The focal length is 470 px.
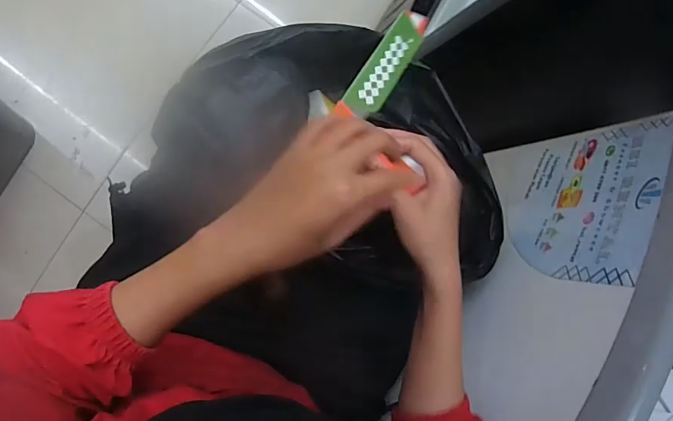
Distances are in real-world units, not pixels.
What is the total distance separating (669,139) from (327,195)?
40.0 centimetres

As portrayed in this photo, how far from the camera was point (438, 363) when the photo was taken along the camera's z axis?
1.249ft

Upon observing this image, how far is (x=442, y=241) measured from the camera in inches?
14.99

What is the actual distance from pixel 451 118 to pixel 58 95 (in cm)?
80.1

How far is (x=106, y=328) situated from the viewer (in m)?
0.287

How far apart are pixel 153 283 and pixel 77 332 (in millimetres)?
65

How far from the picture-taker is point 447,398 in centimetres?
38.3

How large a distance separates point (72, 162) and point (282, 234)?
786 mm

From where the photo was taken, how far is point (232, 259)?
0.294m

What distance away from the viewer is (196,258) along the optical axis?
0.296m

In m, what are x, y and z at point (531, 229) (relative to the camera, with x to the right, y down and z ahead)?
(0.253, 0.029, 0.571)

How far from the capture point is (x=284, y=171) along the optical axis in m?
0.305

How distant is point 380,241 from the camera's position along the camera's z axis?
0.500 metres

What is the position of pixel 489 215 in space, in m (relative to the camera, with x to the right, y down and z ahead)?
(0.194, 0.010, 0.574)

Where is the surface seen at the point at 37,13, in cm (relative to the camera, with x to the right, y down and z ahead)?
(-66.1, -43.6, 82.9)

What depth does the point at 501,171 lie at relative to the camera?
0.730 meters
